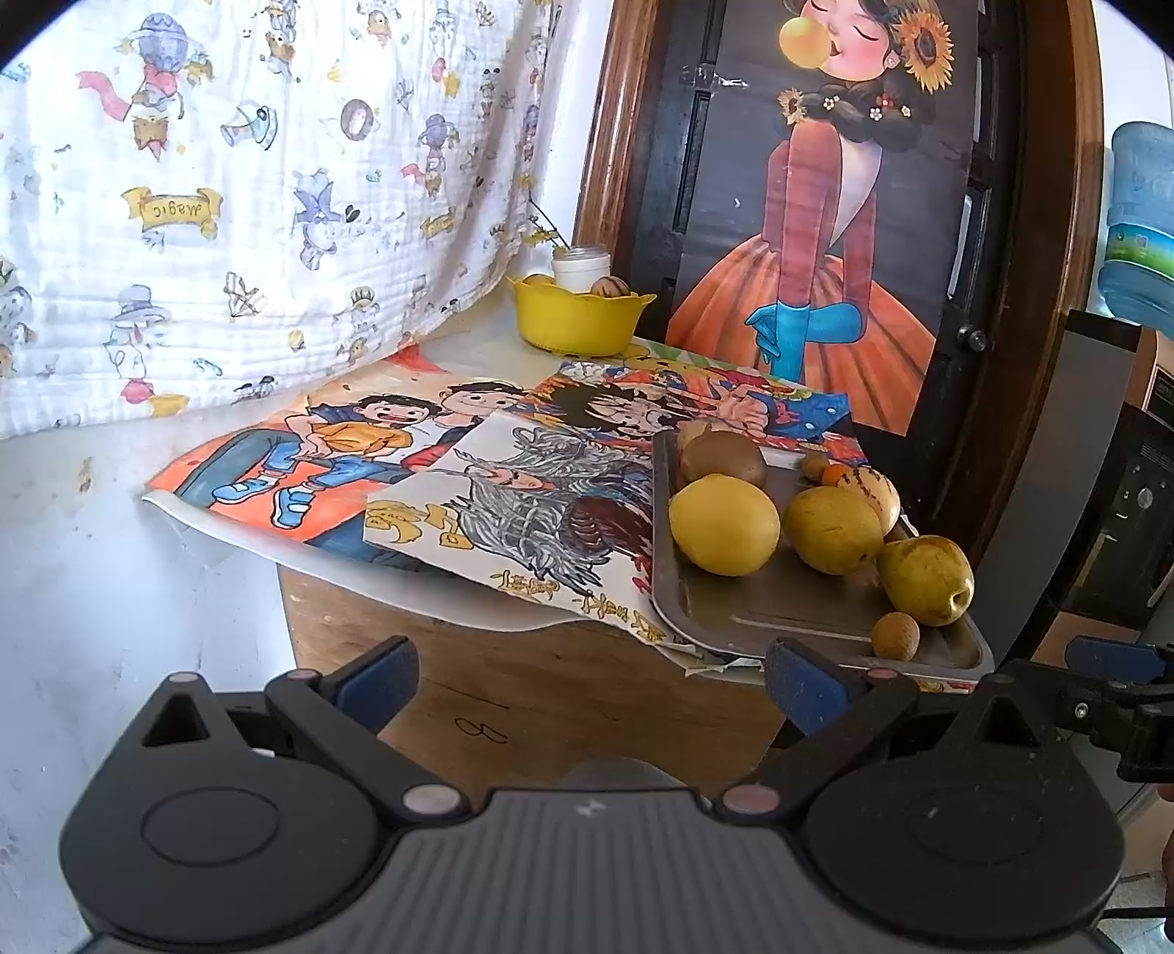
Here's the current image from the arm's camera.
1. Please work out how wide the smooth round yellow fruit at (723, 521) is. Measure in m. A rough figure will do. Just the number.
0.06
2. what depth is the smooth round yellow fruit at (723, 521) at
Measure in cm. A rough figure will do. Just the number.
28
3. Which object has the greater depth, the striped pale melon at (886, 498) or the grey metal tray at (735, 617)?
striped pale melon
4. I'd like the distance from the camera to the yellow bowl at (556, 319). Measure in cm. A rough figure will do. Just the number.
71
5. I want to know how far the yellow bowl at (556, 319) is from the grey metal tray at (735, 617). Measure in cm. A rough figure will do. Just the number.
55
